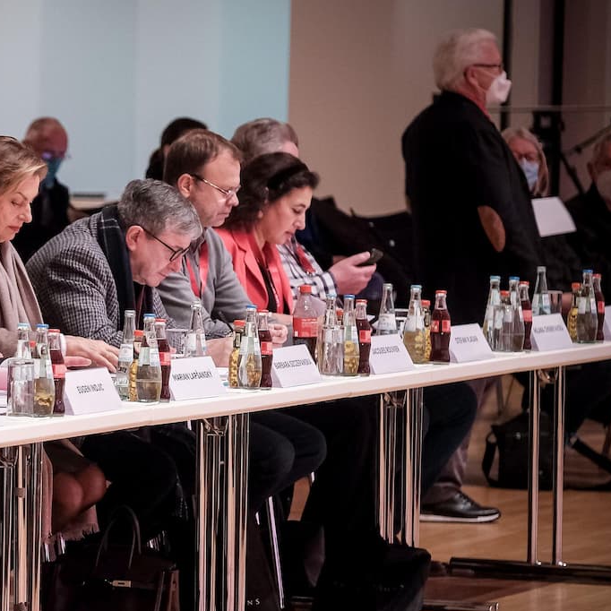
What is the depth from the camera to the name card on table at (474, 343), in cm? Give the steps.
Edge pixels: (449, 352), (495, 353)
Real size across the view: about 13.0 cm
Size in the image = sqrt((495 - 449)^2 + (353 - 352)^2) = 46 px
Focal length: about 3710 px
Depth = focal length * real size / size in the image = 3710 * 13.0 / 46 = 1048.5 cm
